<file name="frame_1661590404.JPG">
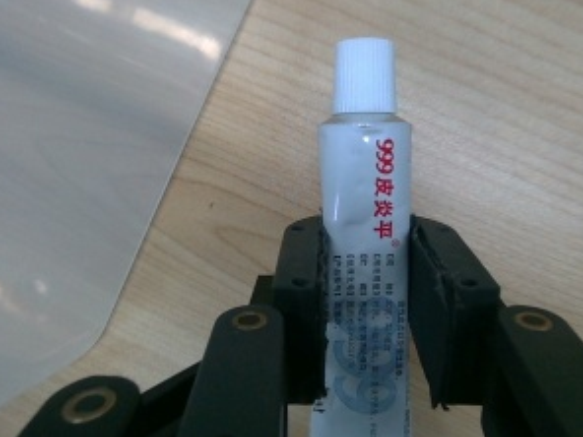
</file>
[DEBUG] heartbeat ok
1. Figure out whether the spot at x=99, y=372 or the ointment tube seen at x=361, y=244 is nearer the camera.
the ointment tube seen at x=361, y=244
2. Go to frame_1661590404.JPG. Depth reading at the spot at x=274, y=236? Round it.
14 centimeters
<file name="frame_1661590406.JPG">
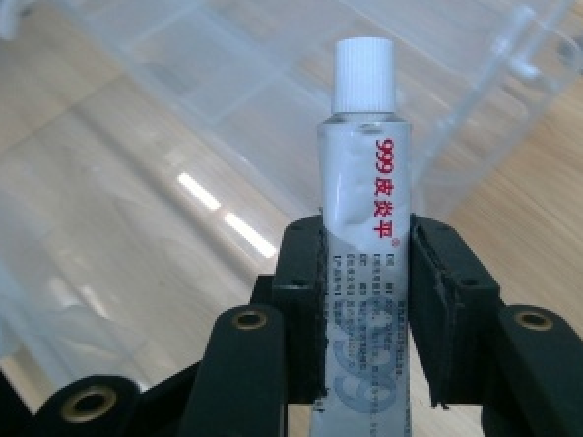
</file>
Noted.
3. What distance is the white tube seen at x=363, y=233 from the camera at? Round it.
9 centimeters
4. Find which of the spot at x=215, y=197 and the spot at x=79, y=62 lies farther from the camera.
the spot at x=79, y=62
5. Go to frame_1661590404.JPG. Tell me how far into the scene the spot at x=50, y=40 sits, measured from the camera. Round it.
15 centimeters
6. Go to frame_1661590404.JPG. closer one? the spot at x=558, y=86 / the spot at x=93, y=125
the spot at x=558, y=86
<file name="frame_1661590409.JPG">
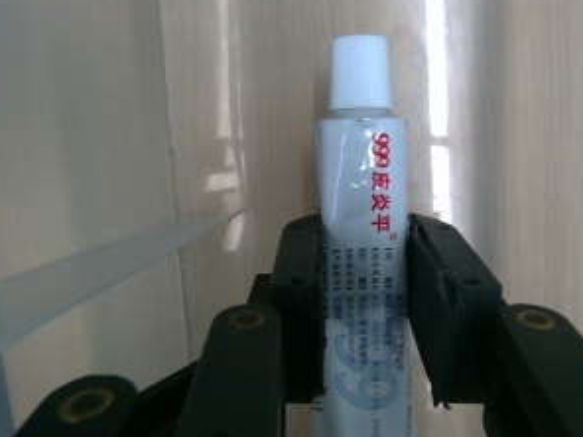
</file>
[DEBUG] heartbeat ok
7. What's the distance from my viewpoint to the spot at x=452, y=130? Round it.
12 centimeters
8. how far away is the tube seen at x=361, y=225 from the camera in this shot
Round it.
9 centimeters
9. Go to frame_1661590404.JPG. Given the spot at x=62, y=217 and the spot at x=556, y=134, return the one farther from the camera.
the spot at x=62, y=217
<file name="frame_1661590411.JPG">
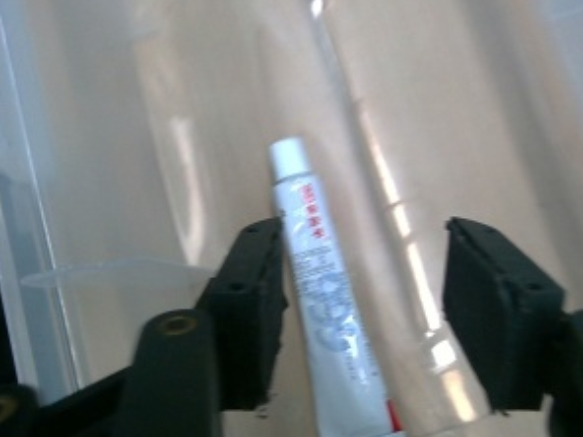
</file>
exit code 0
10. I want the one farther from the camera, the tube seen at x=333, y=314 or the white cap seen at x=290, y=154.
the white cap
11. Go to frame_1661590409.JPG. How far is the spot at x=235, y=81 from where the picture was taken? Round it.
12 centimeters
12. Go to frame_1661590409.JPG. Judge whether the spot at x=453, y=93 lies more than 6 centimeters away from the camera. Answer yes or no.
yes
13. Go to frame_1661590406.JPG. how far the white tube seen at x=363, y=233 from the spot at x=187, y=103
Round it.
33 centimeters
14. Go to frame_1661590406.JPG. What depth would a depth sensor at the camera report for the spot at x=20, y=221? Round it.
35 centimeters
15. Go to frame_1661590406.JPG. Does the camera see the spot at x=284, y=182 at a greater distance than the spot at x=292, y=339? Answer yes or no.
yes
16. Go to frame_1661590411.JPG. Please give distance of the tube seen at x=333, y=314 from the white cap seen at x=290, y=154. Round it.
7 centimeters
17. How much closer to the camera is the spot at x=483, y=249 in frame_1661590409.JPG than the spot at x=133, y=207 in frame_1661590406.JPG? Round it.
22 centimeters
